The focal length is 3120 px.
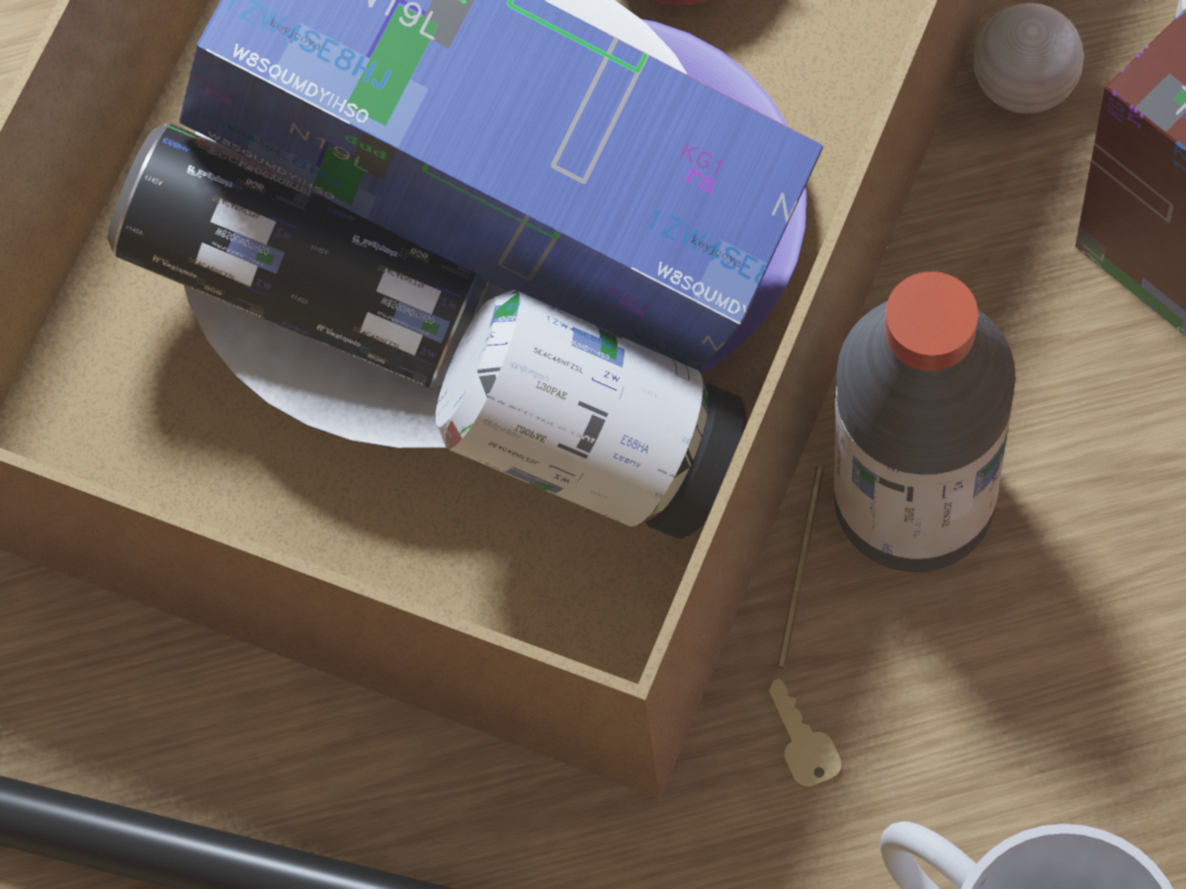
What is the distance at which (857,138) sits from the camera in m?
1.230

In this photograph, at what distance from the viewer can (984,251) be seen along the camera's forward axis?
1212 millimetres

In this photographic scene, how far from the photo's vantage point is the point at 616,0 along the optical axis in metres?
1.261

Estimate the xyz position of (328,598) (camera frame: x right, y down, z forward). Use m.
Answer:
(-0.090, 0.052, 1.066)

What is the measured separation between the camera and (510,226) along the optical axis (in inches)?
42.48

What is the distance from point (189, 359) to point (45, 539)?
0.340 ft

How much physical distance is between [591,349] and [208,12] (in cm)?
28.1

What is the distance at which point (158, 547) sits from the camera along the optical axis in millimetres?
1095

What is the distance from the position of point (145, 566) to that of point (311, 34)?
8.06 inches

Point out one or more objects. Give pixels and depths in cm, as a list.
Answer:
- key (804, 743): 113.8 cm
- can (291, 256): 112.1 cm

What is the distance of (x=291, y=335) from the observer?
1178 millimetres

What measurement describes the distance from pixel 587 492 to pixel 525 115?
0.133m

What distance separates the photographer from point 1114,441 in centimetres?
117.9

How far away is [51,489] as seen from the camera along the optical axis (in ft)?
3.545

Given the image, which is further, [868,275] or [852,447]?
[868,275]

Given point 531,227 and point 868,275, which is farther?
point 868,275

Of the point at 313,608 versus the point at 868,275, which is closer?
the point at 313,608

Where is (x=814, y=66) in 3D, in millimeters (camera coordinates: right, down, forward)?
(88, -151, 1244)
